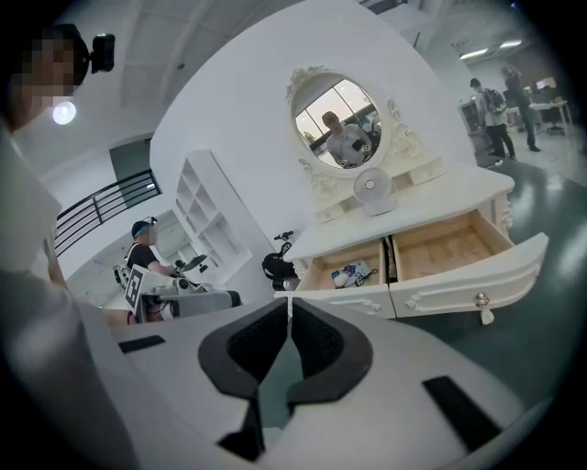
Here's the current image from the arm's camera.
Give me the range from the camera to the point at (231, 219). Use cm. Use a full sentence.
From where the picture was taken, the point at (231, 219) is about 118.1 centimeters away.
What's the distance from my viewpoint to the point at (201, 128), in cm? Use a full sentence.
The point at (201, 128) is at a depth of 106.1 centimeters.
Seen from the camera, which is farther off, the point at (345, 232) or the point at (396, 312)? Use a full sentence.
Seen from the camera, of the point at (345, 232) and the point at (396, 312) the further one is the point at (345, 232).
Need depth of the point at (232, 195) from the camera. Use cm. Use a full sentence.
The camera is separated from the point at (232, 195) by 124.2 centimeters.
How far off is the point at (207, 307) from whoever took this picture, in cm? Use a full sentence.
In this image, the depth of the point at (207, 307) is roughly 13.1 centimeters.
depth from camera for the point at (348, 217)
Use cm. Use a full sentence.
As far as I can tell, the point at (348, 217) is 67.9 centimeters from the camera.
